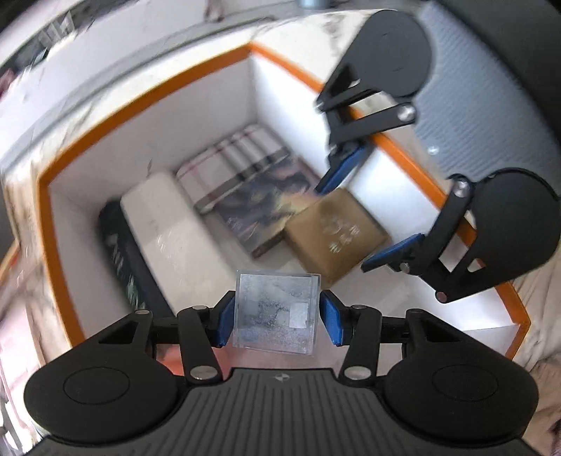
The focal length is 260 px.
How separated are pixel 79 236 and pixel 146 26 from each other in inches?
55.35

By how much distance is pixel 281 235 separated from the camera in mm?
211

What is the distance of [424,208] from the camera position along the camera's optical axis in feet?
0.440

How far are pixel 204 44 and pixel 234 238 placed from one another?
0.363 metres

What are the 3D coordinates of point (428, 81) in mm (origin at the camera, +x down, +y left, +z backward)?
(-54, -53, -71)

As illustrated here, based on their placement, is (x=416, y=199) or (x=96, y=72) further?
(x=96, y=72)

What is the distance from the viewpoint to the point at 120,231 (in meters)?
0.196

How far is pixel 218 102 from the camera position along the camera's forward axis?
203mm

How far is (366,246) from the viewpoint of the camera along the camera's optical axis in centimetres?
17.5

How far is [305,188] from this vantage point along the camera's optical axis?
21.5 centimetres

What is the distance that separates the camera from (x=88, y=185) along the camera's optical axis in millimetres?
173

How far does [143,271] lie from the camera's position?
0.185 m

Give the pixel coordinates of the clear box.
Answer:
[277,312]

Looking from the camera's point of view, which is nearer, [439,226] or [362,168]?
[439,226]

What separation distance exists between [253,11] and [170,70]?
129.2cm

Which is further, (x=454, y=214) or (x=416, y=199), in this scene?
(x=416, y=199)

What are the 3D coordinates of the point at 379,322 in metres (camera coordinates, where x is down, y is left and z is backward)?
(0.032, -0.035, -0.084)

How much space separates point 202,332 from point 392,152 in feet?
0.423
